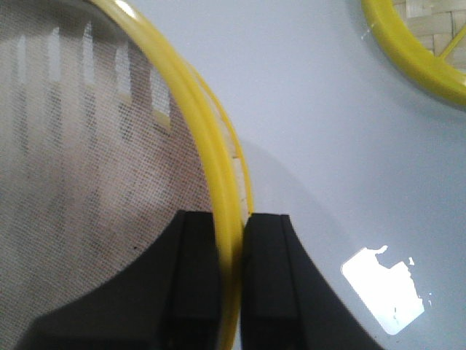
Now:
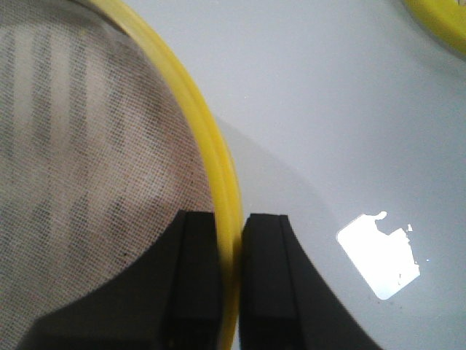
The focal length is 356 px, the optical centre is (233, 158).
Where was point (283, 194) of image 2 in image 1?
hidden
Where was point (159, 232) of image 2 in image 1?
hidden
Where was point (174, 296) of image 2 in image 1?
on the gripper
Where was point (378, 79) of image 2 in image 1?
[369, 123]
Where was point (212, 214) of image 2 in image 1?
on the gripper
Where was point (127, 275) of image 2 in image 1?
on the gripper
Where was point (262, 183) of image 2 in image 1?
hidden
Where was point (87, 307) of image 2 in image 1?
on the gripper
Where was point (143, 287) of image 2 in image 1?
on the gripper
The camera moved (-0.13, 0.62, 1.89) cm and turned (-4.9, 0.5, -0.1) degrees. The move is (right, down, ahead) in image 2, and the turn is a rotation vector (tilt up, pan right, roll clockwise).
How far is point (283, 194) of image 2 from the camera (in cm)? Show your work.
Match in image 1: hidden, so can't triangulate
Depth by eye ≈ 24.6 cm
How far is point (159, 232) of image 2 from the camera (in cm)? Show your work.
Match in image 1: hidden, so can't triangulate
Depth by eye ≈ 15.4 cm
